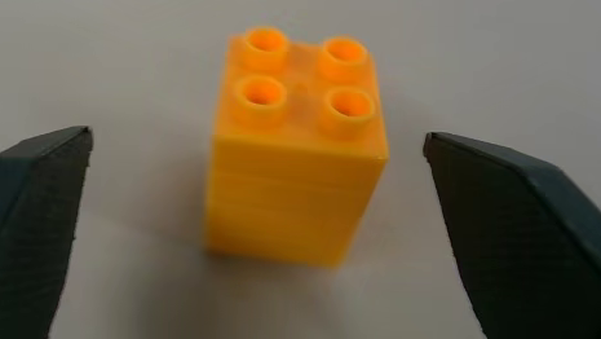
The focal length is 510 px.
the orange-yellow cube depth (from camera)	0.10 m
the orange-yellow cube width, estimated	0.03 m
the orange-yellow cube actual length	0.05 m
